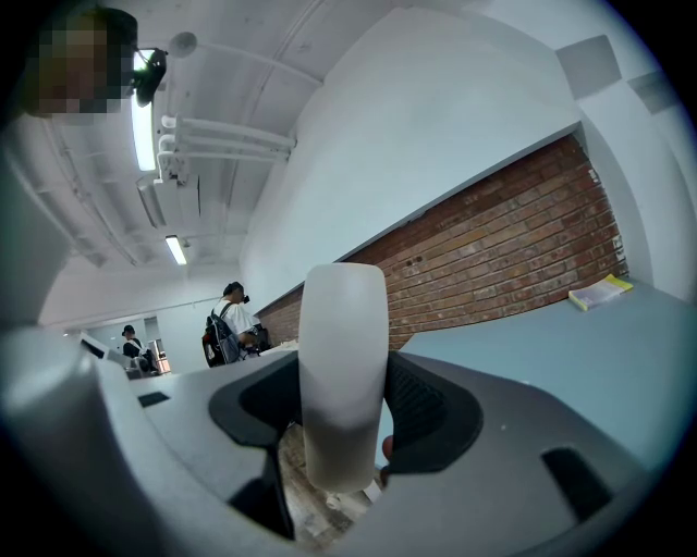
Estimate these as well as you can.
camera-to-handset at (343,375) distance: 8.1 centimetres
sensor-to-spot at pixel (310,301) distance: 9.2 centimetres
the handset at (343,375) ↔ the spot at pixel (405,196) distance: 90.4 centimetres
